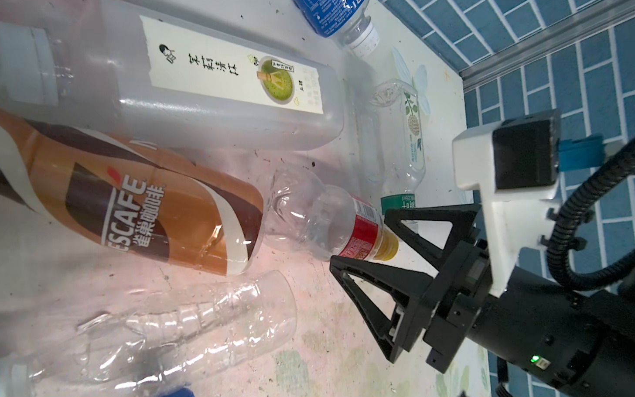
point <612, 159> vs point <444, 45> closest: point <612, 159>
camera range to point <261, 289>: 23.7 cm
closest to lens, point <306, 328> or point <246, 79>: point <246, 79>
camera-to-point <568, 38> distance: 59.1 cm
camera range to point <429, 218>: 23.7 cm
distance between point <444, 45> and point <306, 328>: 58.2 cm
